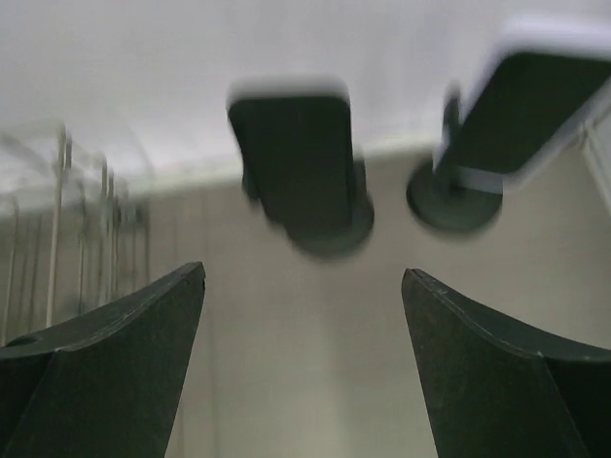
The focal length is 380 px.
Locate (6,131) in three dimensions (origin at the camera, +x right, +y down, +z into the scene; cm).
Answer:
(-30.2, -9.8, 38.4)

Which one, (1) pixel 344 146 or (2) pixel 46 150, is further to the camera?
(2) pixel 46 150

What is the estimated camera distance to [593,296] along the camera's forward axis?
1.360 feet

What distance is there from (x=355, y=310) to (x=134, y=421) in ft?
1.17

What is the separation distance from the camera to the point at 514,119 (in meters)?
0.25

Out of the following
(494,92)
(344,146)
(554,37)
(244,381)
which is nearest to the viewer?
(554,37)

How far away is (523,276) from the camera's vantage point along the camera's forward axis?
42.8 centimetres

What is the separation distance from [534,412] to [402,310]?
378mm

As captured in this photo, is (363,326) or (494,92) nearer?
(494,92)

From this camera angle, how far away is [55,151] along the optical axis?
0.42 meters

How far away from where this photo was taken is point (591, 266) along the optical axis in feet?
1.39

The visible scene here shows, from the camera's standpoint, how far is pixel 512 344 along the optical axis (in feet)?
0.24

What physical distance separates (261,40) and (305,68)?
5.8 centimetres

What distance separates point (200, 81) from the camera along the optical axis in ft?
1.21

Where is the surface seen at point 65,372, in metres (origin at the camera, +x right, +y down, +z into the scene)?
(-0.042, 0.025, 0.066)

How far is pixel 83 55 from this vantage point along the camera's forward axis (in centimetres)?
31.8

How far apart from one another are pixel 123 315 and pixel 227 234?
1.277ft

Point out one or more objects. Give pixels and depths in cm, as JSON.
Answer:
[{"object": "dark phone", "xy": [290, 154], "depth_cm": 26.8}]
